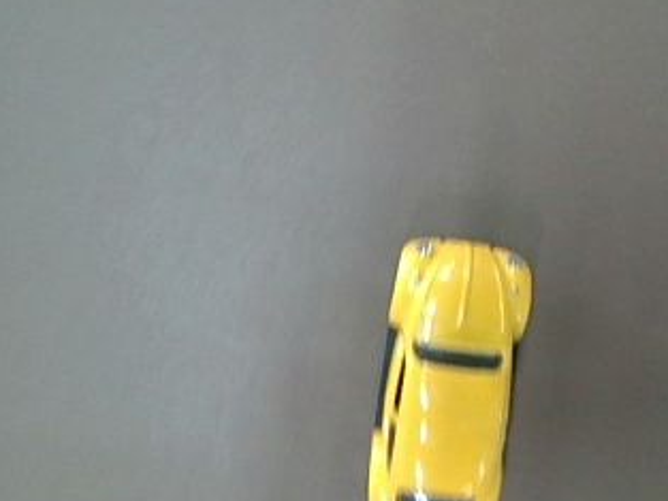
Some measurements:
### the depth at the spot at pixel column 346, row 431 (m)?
0.295

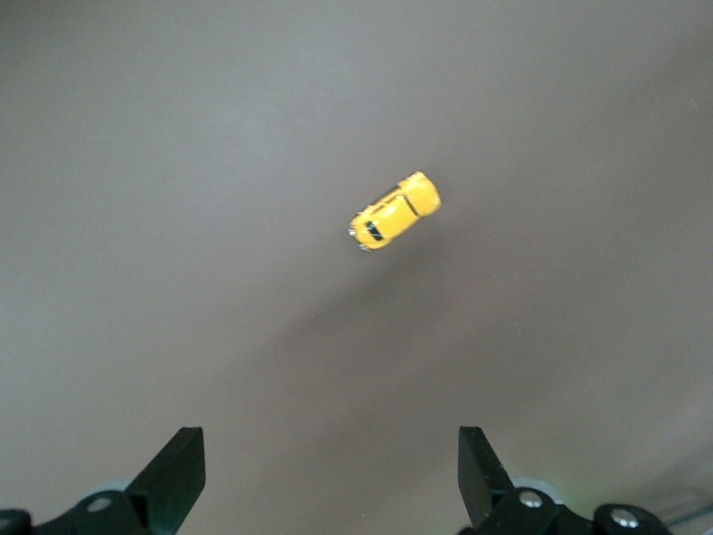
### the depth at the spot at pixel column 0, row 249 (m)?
0.473

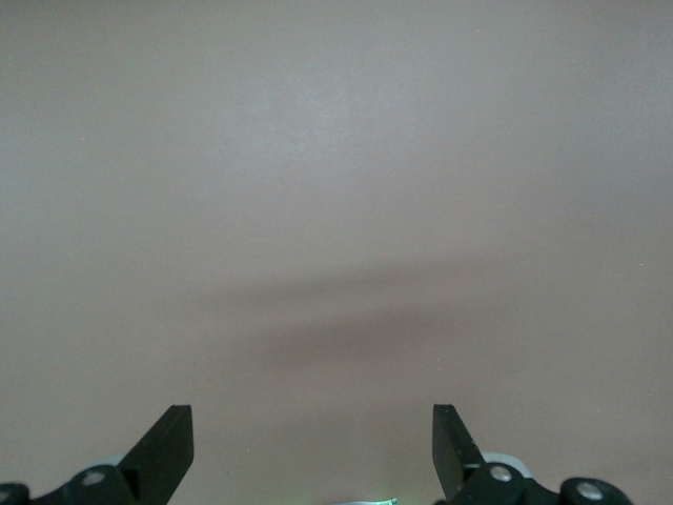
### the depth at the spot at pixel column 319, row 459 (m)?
0.668

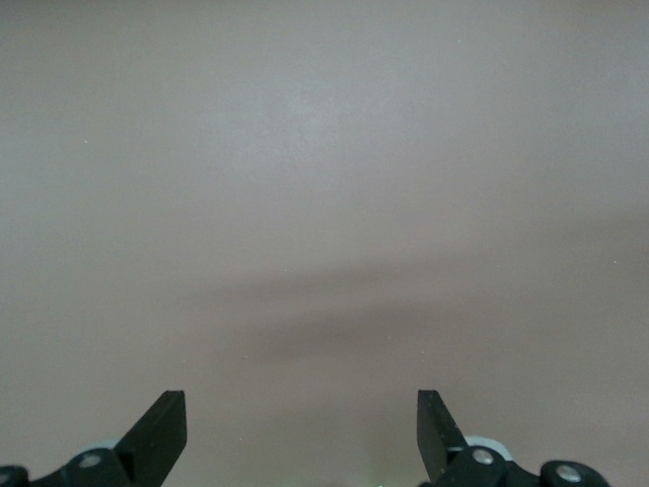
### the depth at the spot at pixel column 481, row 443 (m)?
0.665

